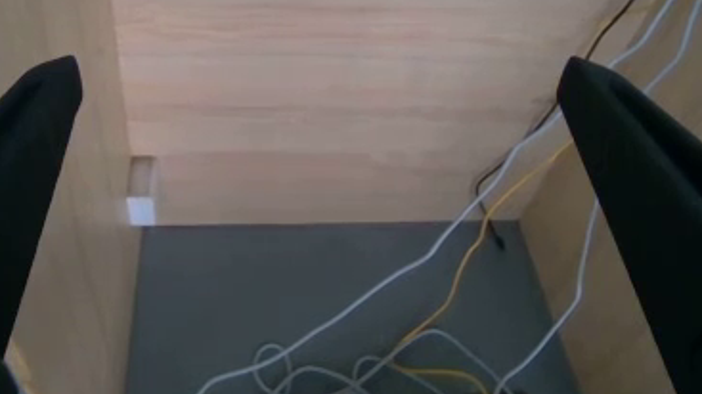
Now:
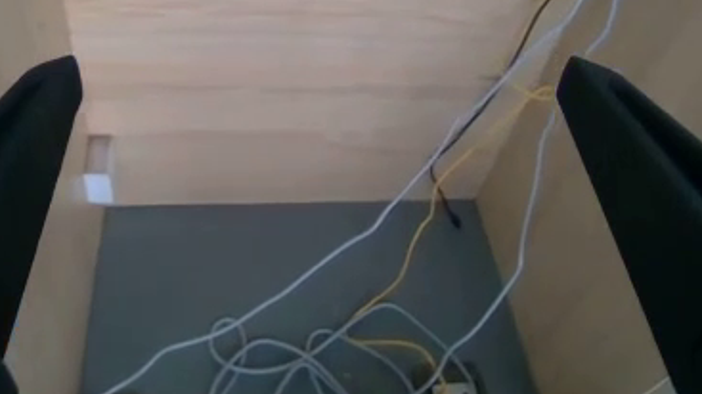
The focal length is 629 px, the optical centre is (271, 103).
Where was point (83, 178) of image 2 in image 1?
[125, 201]
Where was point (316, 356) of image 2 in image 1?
[363, 385]
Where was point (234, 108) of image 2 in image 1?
[282, 130]
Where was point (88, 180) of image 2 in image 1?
[131, 203]
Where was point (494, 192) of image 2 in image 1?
[540, 213]
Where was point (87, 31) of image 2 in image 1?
[135, 52]
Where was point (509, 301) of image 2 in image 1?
[562, 330]
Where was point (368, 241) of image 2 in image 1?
[412, 265]
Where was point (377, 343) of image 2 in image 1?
[427, 372]
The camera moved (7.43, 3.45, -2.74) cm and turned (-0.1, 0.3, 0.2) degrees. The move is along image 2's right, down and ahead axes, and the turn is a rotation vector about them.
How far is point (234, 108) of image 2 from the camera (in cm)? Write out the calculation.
Same point in image 1: (282, 130)
Lens distortion: small
Without the rotation = (282, 130) rotated by (0.1, -0.3, -0.2) degrees = (279, 129)
Parallax in x = 279 - 234 = 45 px
Pixels from centre = 279 - 271 = 8 px
Depth = (focal length · move right - pixels from centre · move ahead) / parallax = (629 · 7.43 - 8 · (-2.74)) / 45 = (4673.47 - (-21.92)) / 45 = 4695.39 / 45 = 104.3 cm
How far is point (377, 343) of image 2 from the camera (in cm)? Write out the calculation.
Same point in image 1: (427, 372)
Lens distortion: small
Without the rotation = (427, 372) rotated by (0.1, -0.3, -0.2) degrees = (424, 370)
Parallax in x = 424 - 377 = 47 px
Pixels from centre = 424 - 271 = 153 px
Depth = (focal length · move right - pixels from centre · move ahead) / parallax = (629 · 7.43 - 153 · (-2.74)) / 47 = (4673.47 - (-419.22)) / 47 = 5092.69 / 47 = 108.4 cm
